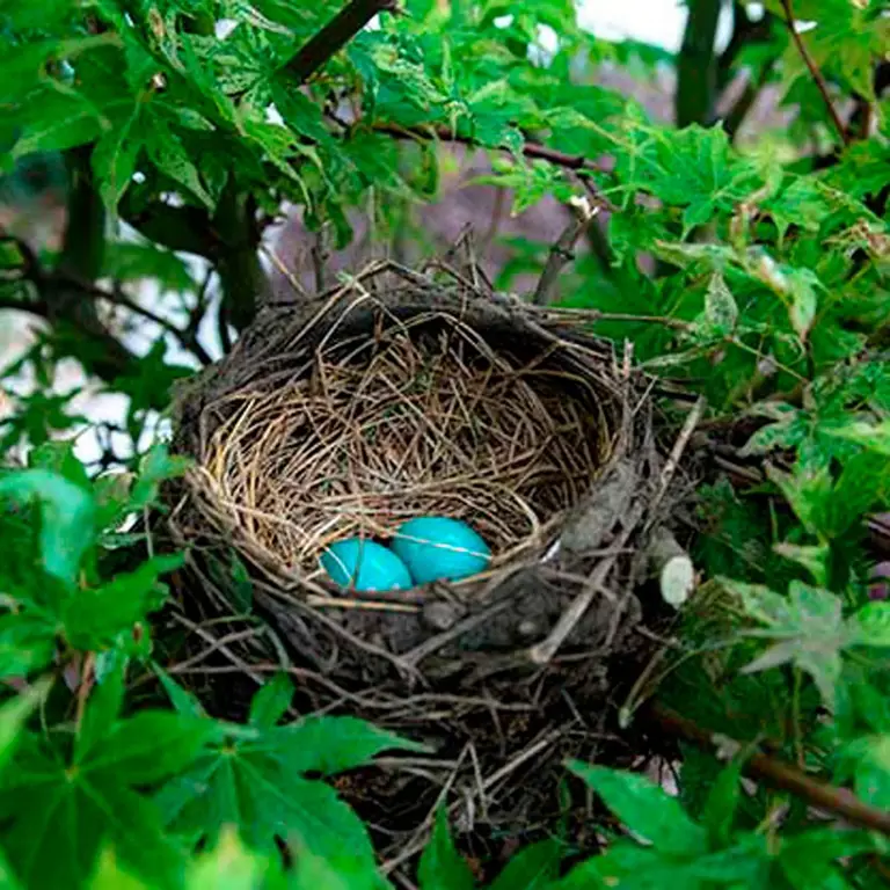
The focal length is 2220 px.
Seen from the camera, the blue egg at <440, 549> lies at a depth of 63.6 cm.
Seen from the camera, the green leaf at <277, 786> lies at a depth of 48.6 cm.
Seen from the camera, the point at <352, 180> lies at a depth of 63.8 cm.
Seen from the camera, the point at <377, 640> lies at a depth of 53.3 cm.
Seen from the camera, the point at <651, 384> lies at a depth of 59.7 cm.
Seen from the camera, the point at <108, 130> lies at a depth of 56.7 cm.
